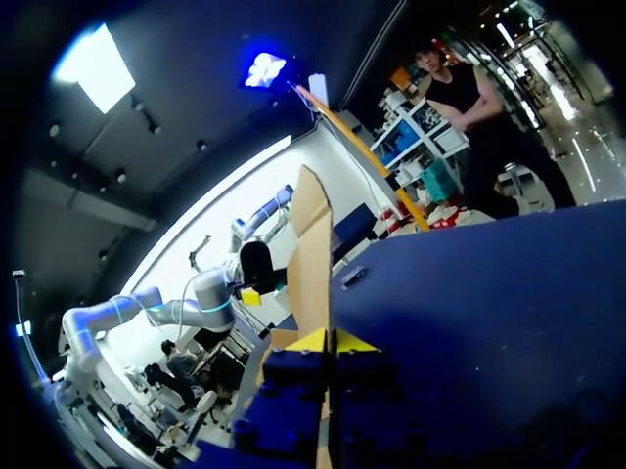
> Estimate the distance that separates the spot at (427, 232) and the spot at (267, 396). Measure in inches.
~22.4 inches
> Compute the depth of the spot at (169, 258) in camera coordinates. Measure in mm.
~2786 millimeters
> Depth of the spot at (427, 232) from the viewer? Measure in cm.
~52.7 centimeters
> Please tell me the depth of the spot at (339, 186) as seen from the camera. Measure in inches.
~137.2 inches
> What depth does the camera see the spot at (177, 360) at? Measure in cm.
~177.7 centimeters
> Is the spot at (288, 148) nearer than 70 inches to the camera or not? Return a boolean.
false
